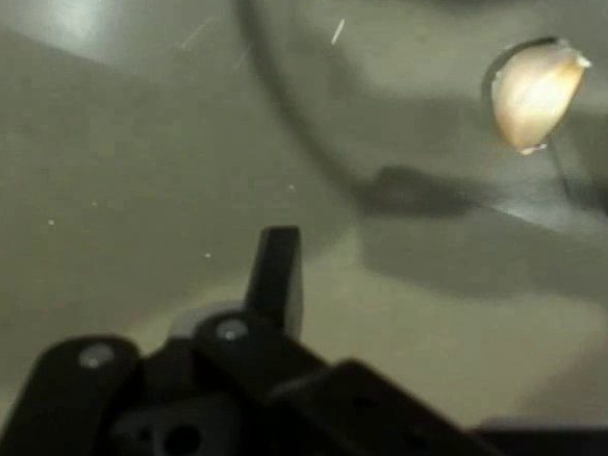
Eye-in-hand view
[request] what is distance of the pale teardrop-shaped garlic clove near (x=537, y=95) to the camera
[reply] Approx. 7.4 inches.
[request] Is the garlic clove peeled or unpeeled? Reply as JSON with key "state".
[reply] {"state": "unpeeled"}
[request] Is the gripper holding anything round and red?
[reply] No, nothing like that.
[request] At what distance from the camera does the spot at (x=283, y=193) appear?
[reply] Approx. 8.7 inches.
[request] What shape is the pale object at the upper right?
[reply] Teardrop-shaped
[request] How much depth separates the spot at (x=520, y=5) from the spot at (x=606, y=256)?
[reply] Approx. 1.2 inches.
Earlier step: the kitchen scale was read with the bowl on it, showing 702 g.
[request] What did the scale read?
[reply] 702 g
